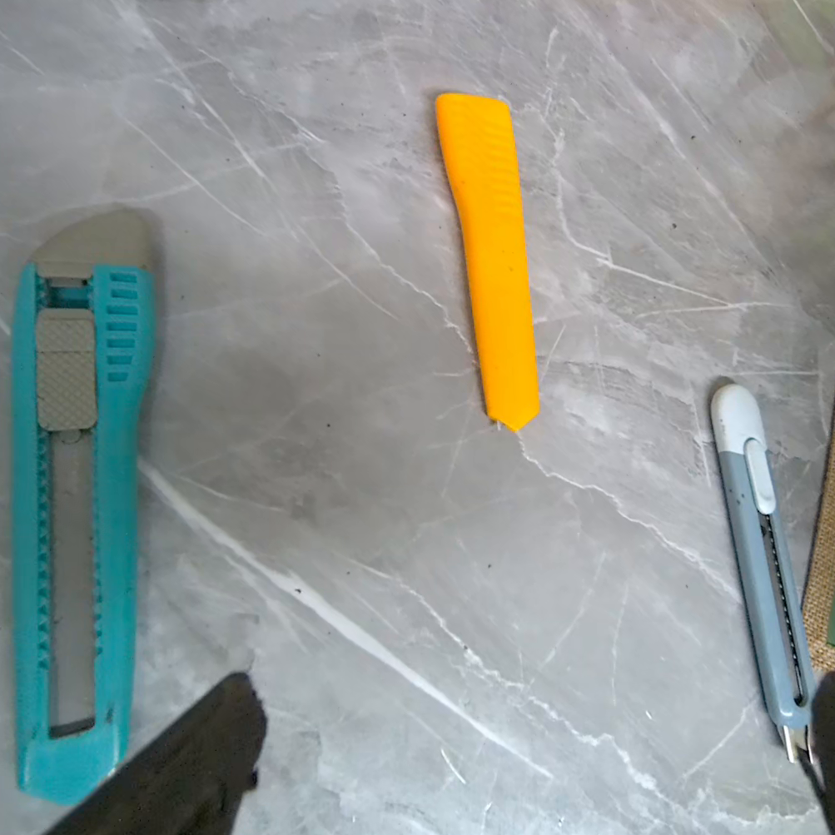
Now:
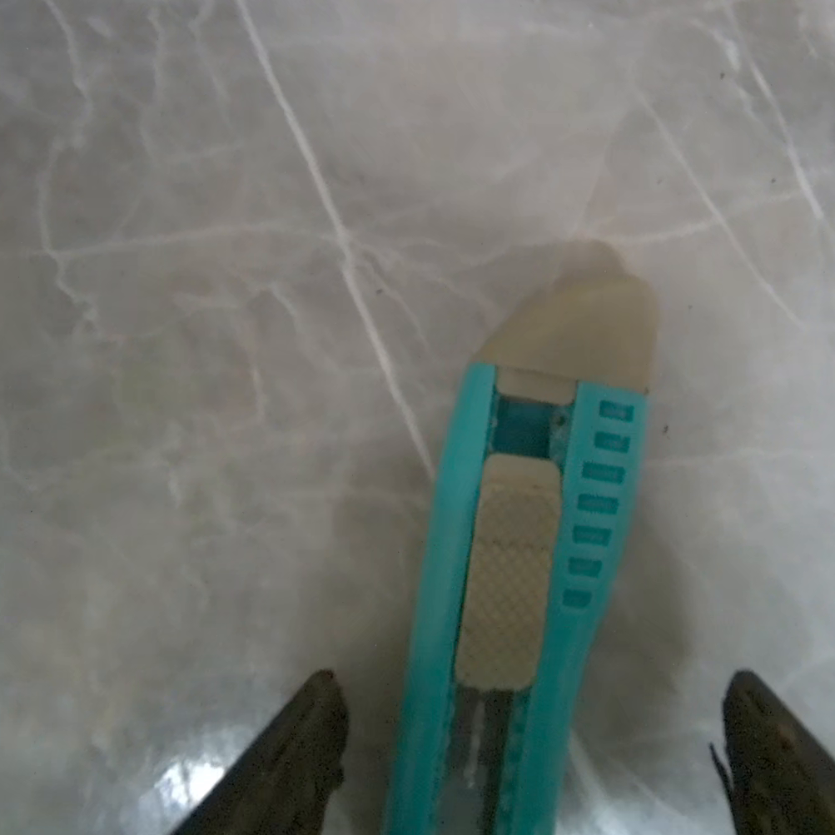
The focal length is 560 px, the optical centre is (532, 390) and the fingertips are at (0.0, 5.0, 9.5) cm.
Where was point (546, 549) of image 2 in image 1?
[89, 352]
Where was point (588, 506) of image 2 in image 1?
[115, 328]
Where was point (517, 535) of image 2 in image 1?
[66, 347]
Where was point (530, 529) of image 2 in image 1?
[75, 343]
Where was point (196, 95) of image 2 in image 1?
out of view
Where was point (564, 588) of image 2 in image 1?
[106, 372]
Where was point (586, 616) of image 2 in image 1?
[127, 385]
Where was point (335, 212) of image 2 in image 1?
out of view
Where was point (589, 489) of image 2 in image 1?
[114, 319]
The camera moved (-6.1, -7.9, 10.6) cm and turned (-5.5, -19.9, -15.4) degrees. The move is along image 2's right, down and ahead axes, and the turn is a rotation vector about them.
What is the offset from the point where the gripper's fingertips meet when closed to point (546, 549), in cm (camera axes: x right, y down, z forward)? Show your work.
In image 1: (89, 352)
Lens distortion: small
Corrected for the turn = (89, 352) rotated by (5.5, 19.9, 15.4) degrees = (366, 233)
Shift in y = 233 - 549 = -316 px
Pixels from centre = 233 - 390 = -157 px
Depth = (focal length * move down - pixels from centre * move ahead) / shift = (560 * (-7.9) - (-157) * 10.6) / (-316) = (-4424 - (-1664.2)) / (-316) = -2759.8 / (-316) = 8.7 cm
Right of the camera: about 0.2 cm
Down from the camera: about 2.3 cm
From the fingertips = (right, down, depth) - fingertips = (0.2, 2.3, 8.7) - (0.0, 5.0, 9.5) = (0.2, -2.7, -0.8) cm
Is that point where the fingertips would close? no
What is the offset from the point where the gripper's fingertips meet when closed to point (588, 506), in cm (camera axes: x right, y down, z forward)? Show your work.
In image 1: (115, 328)
Lens distortion: small
Corrected for the turn = (115, 328) rotated by (5.5, 19.9, 15.4) degrees = (388, 217)
Shift in y = 217 - 506 = -289 px
Pixels from centre = 217 - 390 = -173 px
Depth = (focal length * move down - pixels from centre * move ahead) / shift = (560 * (-7.9) - (-173) * 10.6) / (-289) = (-4424 - (-1833.8)) / (-289) = -2590.2 / (-289) = 9.0 cm
Right of the camera: about 0.9 cm
Down from the camera: about 1.7 cm
From the fingertips = (right, down, depth) - fingertips = (0.9, 1.7, 9.0) - (0.0, 5.0, 9.5) = (0.9, -3.3, -0.5) cm
Is that point where the fingertips would close? no
